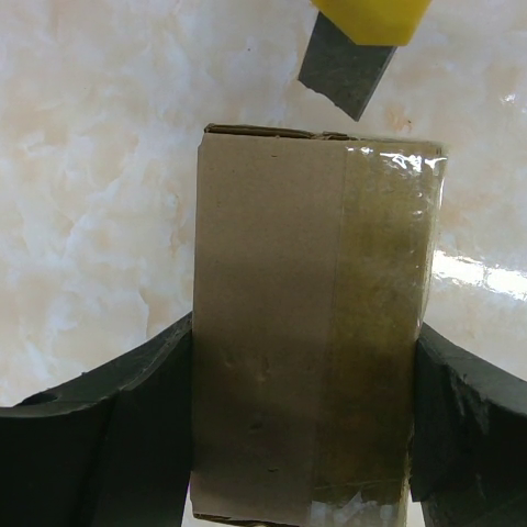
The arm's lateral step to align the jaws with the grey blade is nine millimetres right.
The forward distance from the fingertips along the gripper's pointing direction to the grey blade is seven millimetres.
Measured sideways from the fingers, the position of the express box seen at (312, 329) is four millimetres right.
